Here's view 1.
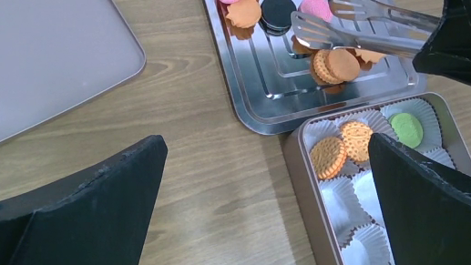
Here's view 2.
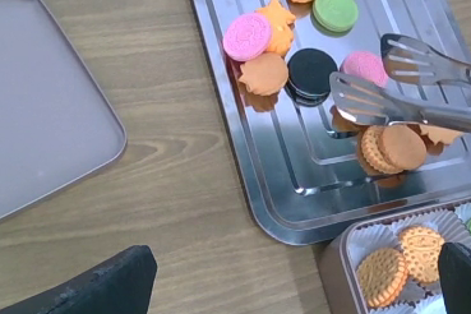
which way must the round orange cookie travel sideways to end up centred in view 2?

left

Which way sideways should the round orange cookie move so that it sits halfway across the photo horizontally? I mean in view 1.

left

